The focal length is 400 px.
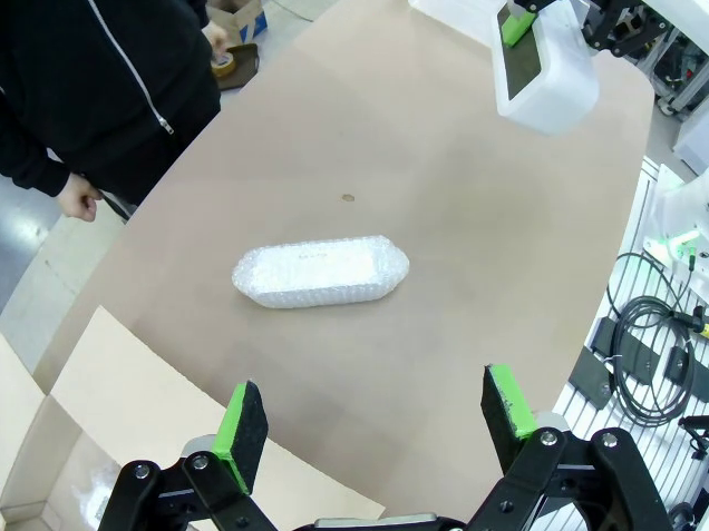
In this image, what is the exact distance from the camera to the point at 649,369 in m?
0.561

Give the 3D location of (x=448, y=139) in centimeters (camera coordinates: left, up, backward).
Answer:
(-13.1, 17.5, -53.1)

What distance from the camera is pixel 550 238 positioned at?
490 millimetres

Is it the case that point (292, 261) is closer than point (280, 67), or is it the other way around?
point (292, 261)

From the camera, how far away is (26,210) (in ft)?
4.834

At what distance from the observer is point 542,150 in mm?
529

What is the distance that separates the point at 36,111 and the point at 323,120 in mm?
417

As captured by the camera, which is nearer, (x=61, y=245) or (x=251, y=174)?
(x=251, y=174)

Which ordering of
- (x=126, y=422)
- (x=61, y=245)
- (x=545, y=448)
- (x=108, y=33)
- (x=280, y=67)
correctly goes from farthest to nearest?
(x=61, y=245), (x=280, y=67), (x=108, y=33), (x=126, y=422), (x=545, y=448)

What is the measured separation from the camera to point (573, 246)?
0.487 metres

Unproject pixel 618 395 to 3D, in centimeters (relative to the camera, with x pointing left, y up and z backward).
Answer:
(-43.5, -21.4, -54.0)

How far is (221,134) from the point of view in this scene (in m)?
0.536

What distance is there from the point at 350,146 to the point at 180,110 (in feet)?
0.986

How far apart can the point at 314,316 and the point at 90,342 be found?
0.829ft

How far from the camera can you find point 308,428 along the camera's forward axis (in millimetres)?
425

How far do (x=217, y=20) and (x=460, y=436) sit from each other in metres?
2.032

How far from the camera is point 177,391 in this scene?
33.4 centimetres

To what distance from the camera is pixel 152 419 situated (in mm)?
326

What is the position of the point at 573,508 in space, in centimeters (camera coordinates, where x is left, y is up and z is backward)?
(-35.8, -39.5, -50.3)

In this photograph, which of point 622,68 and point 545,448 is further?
point 622,68

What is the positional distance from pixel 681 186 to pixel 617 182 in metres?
0.260

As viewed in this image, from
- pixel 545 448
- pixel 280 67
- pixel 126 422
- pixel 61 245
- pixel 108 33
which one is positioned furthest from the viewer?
pixel 61 245

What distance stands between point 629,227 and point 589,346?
258 mm
